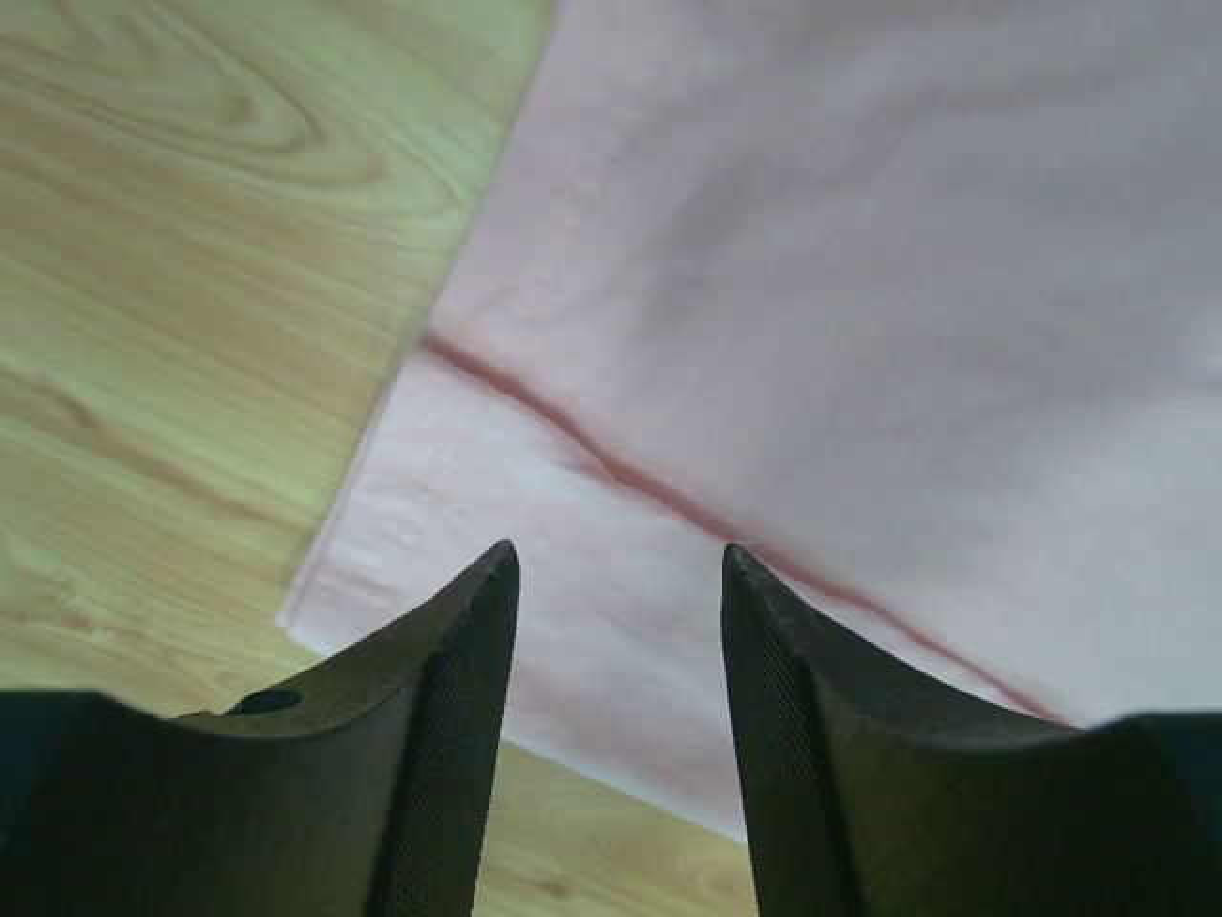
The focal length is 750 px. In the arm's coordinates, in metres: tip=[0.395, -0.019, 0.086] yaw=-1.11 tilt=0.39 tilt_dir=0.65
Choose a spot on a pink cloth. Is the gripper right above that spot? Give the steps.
Pink cloth: at (842, 285)
Where the gripper would land: (640, 416)
Offset right in the picture ≈ 0.052 m
Offset up in the picture ≈ 0.040 m
Picture right, in the arm's axes = (cos(yaw), sin(yaw)) = (cos(-1.11), sin(-1.11)) = (0.445, -0.896)
Picture up, in the arm's axes = (-sin(yaw), cos(yaw)) = (0.896, 0.445)
Move = offset right × picture right + offset up × picture up = 0.052 × (0.445, -0.896) + 0.040 × (0.896, 0.445) = (0.059, -0.029) m
Goal = tip + move = (0.395, -0.019) + (0.059, -0.029) = (0.454, -0.048) m
Distance to move = √(0.059² + (-0.029)²) = 0.066 m
Lined up (within 0.02 m)? 0.066 ≥ 0.02, so no
